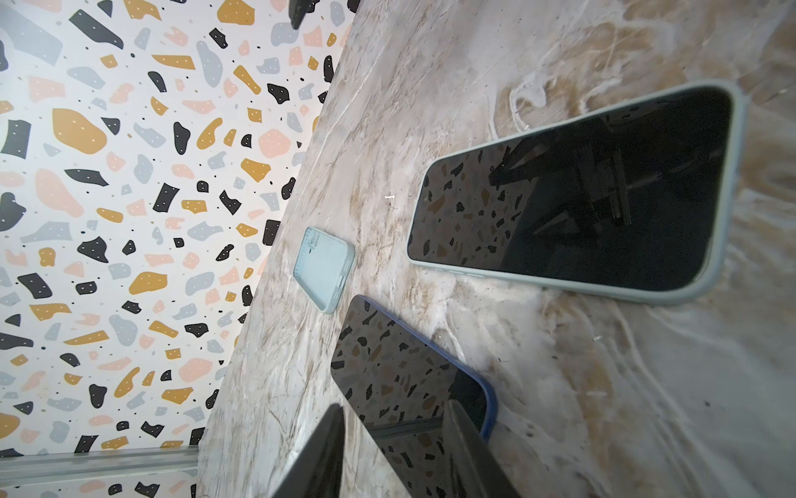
[request] For the blue phone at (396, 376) to reach the case at (324, 260), which depth direction relative to the camera is needed: farther or closer?
[reply] farther
[request] In the image, does the case at (324, 260) appear to the left of the gripper?
[reply] yes
[request] Looking at the picture, is the case at (324, 260) down or up from the blue phone? Just say which.
[reply] up
